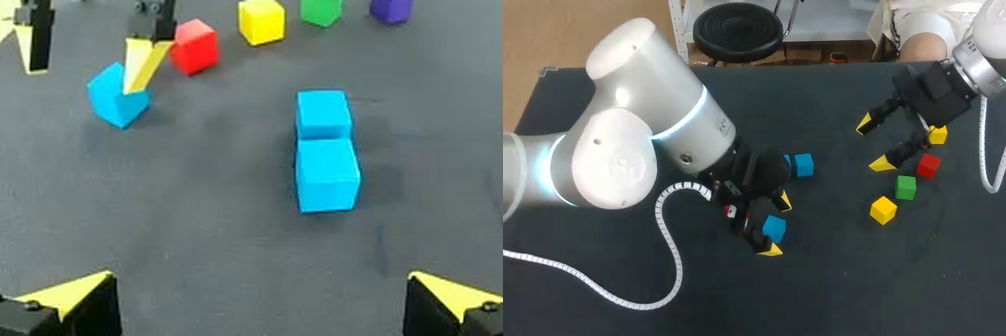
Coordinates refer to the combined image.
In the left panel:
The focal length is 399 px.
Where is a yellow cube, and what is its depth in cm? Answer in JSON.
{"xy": [262, 17], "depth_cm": 32.6}
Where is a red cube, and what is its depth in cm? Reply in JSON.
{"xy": [195, 46], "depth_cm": 29.9}
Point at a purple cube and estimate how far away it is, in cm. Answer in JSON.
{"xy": [392, 3], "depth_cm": 35.6}
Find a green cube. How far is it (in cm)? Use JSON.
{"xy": [321, 3], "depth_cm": 35.0}
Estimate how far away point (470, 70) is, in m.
0.323
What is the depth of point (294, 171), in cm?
24.5
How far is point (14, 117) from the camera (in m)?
0.276
